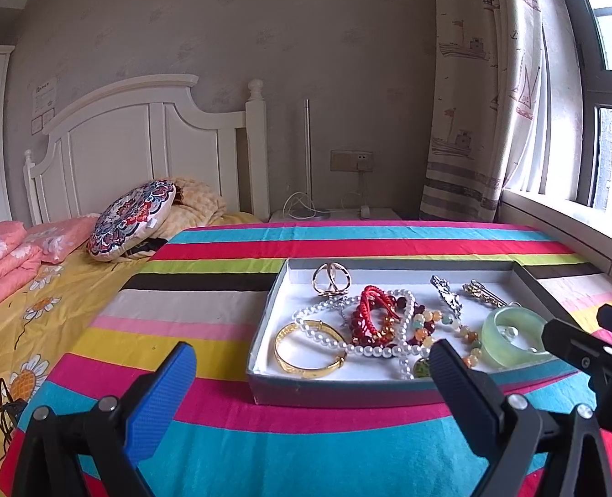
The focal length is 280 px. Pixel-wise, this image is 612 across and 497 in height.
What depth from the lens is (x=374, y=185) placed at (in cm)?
116.4

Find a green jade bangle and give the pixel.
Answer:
(513, 339)

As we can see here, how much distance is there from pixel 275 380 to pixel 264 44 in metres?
1.214

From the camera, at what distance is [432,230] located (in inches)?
19.34

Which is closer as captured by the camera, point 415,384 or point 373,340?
point 415,384

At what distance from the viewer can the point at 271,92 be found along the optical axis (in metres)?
1.014

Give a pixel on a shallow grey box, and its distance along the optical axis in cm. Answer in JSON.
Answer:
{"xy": [264, 389], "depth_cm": 16.3}

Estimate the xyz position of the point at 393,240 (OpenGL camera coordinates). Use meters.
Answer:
(0.142, 0.014, -0.445)

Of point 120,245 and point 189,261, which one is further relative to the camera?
point 120,245

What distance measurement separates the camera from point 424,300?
0.907 ft

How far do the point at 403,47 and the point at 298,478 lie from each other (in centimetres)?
133.4

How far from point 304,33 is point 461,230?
99.7 cm

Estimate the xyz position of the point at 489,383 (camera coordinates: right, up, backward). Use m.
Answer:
(0.059, -0.043, -0.069)

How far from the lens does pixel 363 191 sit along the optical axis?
1174mm

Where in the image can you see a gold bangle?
[310,346]

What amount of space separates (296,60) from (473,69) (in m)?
0.674

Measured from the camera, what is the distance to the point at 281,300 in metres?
0.270

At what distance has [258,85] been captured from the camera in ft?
3.187

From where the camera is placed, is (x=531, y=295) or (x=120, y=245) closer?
(x=531, y=295)

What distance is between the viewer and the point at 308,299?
28.8 cm

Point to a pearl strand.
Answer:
(360, 350)

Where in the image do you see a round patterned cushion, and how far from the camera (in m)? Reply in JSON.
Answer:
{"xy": [132, 220], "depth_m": 0.733}
